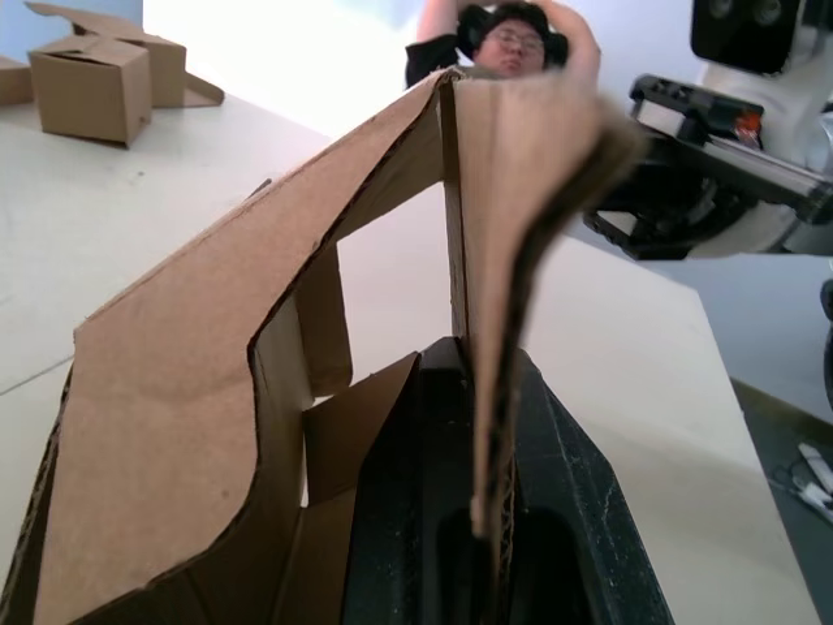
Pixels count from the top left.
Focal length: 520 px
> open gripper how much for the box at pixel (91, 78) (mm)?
roughly 95 millimeters
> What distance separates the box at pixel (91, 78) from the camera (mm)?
roughly 417 millimeters
